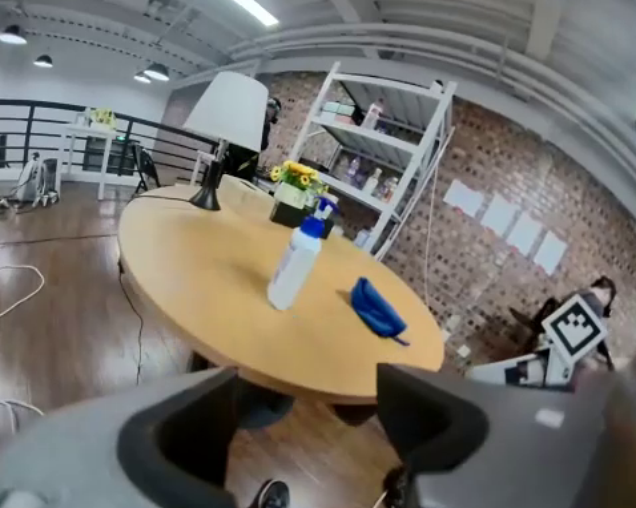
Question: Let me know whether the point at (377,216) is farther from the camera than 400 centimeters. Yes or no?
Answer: No

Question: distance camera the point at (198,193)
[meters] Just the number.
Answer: 0.511

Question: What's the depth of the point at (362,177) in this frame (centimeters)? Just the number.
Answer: 188.6

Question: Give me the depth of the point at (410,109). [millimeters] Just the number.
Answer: 1376

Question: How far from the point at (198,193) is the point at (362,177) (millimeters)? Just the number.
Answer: 1674

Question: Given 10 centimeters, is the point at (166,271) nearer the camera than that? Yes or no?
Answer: No

